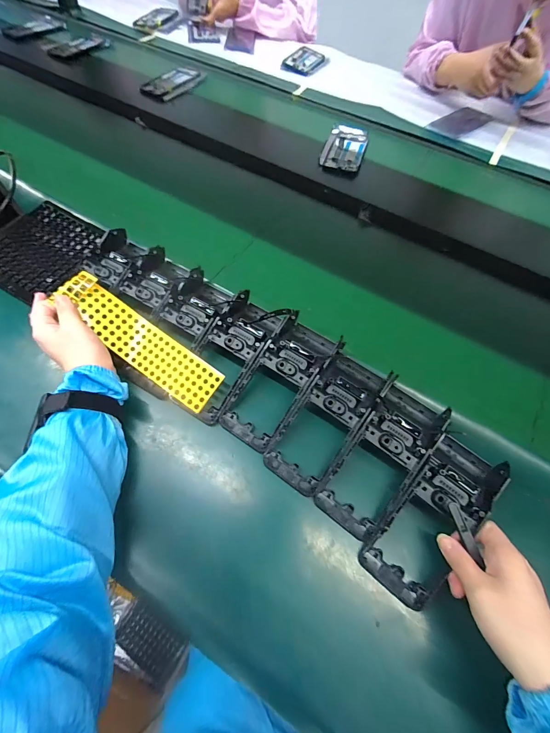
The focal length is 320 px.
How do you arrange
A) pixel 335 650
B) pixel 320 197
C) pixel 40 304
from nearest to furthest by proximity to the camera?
pixel 335 650, pixel 40 304, pixel 320 197

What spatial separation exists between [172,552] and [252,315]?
30.8cm

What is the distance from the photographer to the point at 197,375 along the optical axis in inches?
15.75

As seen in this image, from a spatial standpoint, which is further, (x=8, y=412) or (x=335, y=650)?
(x=8, y=412)

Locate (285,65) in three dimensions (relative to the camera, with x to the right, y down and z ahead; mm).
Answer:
(28, -809, 864)

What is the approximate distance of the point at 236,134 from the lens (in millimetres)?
869

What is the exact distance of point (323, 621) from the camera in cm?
31.8

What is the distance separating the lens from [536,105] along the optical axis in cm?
77.5

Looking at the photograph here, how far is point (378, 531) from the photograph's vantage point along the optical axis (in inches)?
13.17

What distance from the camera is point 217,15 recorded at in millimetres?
957

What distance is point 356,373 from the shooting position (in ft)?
1.42

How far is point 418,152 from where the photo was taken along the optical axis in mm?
786

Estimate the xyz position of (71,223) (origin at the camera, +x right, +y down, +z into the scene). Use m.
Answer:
(-0.330, -0.232, 0.523)

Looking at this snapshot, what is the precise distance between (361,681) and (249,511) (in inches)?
7.05

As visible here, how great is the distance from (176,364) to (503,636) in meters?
0.40

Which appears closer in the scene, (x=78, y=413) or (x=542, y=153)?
(x=78, y=413)

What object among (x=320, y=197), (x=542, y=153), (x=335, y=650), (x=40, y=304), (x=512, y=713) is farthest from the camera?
(x=542, y=153)

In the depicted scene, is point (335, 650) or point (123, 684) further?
point (123, 684)

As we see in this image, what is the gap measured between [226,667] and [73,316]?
1.285ft

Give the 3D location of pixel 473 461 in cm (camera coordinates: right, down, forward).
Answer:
(23.3, 11.2, 37.8)

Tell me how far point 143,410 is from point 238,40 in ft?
3.81

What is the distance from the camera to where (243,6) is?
0.94 m

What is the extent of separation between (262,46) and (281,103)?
0.27 meters
